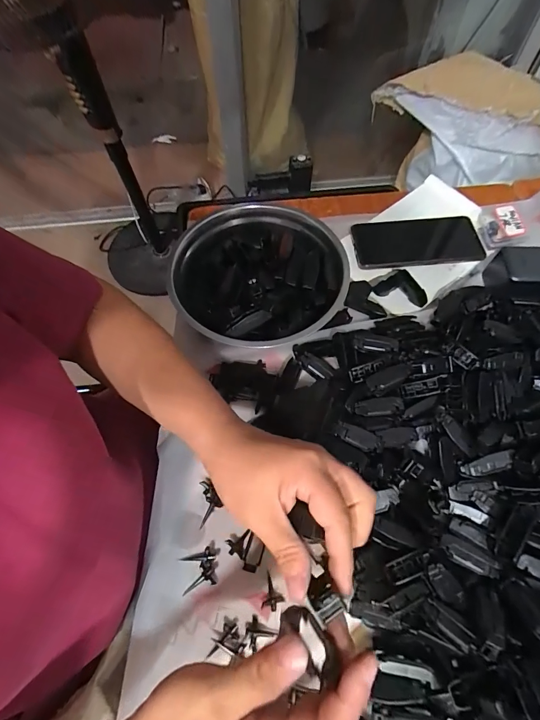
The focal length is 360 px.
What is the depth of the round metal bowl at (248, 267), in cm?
44.1
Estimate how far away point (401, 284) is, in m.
0.455
